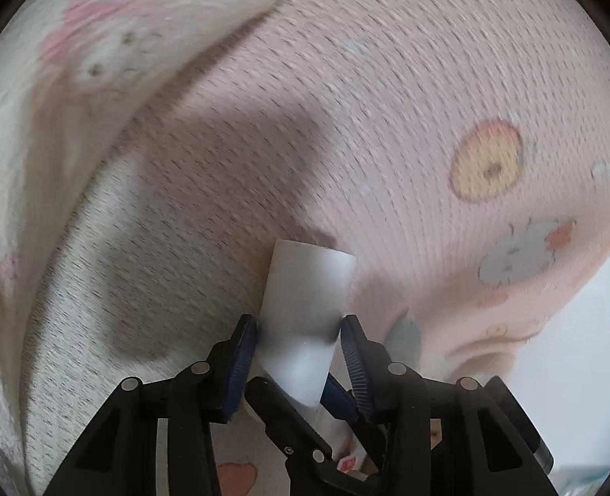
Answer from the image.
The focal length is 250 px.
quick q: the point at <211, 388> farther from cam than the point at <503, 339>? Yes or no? No.
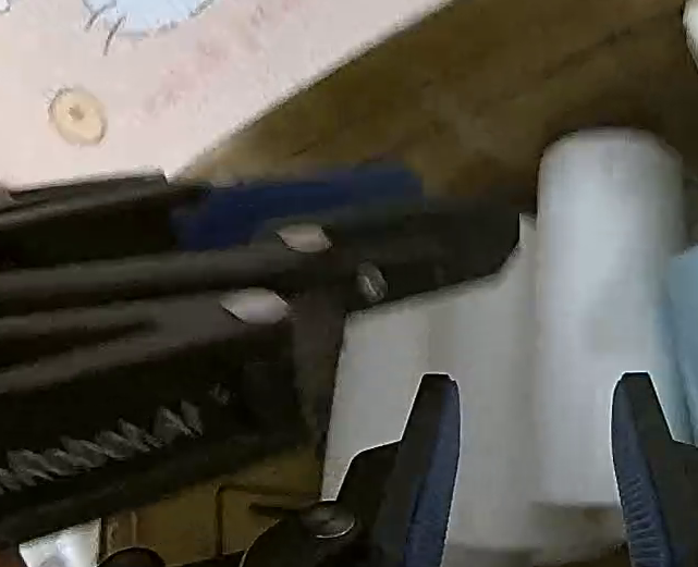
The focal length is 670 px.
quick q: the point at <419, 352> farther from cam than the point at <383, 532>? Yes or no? Yes.
